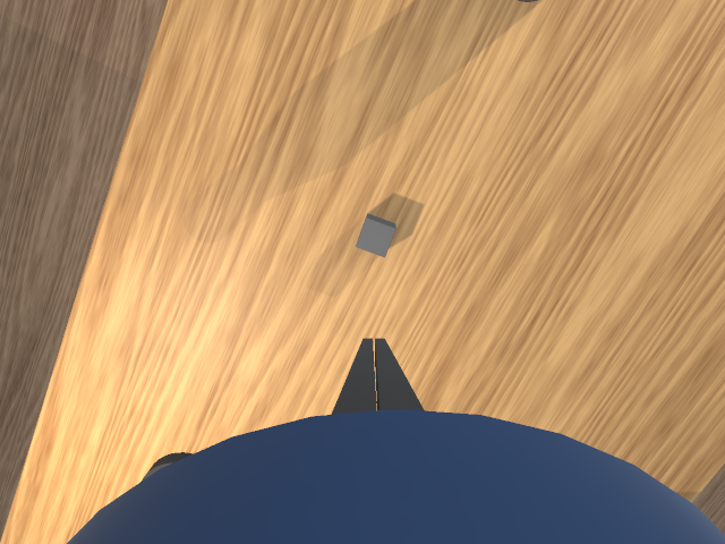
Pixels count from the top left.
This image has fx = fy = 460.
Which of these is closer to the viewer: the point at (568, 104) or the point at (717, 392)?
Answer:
the point at (568, 104)
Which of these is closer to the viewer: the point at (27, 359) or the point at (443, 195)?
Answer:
the point at (443, 195)
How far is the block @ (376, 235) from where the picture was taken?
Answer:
Maybe 15 inches.
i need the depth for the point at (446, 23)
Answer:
Approximately 15 inches.
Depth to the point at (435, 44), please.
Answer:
I'd estimate 15 inches.
